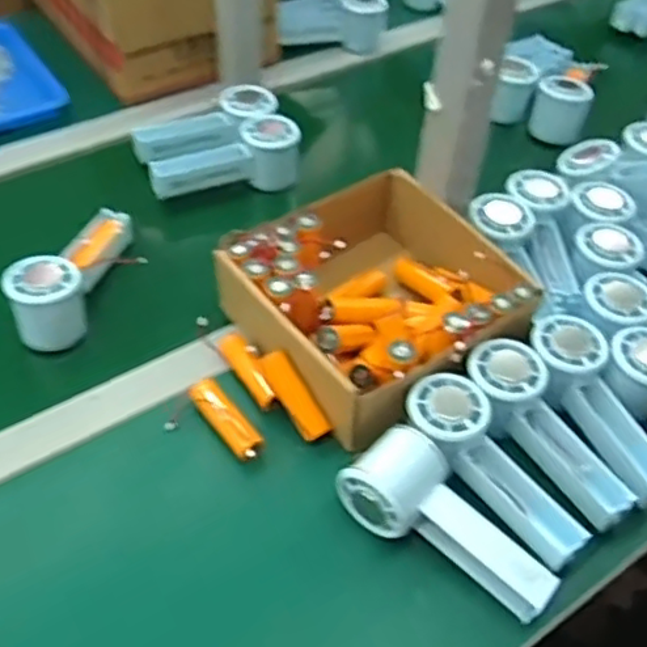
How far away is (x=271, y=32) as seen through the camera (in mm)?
892

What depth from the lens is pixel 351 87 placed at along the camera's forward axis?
40.54 inches

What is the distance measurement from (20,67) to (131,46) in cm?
17.7

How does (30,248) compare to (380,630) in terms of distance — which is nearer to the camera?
(380,630)

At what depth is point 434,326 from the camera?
573mm

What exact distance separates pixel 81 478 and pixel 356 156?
2.277ft

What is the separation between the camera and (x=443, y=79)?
588 mm

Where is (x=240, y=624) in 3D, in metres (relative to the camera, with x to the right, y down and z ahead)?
(-0.057, 0.205, 0.503)

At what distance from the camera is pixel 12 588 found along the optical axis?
19.44 inches

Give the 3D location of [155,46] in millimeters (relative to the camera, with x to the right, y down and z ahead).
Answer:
(-188, -309, 838)

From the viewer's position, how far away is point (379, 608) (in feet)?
1.627

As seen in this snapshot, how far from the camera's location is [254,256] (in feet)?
1.955

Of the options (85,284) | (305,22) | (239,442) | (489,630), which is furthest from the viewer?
(305,22)

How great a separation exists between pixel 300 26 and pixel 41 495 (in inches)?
27.06

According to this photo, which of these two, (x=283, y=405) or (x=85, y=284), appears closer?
(x=283, y=405)

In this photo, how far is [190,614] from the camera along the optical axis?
19.84 inches

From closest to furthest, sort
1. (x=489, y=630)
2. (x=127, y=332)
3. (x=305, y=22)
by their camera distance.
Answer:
(x=489, y=630) → (x=305, y=22) → (x=127, y=332)

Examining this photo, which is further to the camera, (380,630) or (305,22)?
(305,22)

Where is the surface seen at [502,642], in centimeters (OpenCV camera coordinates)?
(11.7, 20.9, 48.3)

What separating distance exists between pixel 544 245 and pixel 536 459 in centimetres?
23.5

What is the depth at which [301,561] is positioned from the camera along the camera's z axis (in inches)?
20.35

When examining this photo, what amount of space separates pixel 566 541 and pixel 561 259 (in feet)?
0.940

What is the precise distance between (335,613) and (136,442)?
0.194m
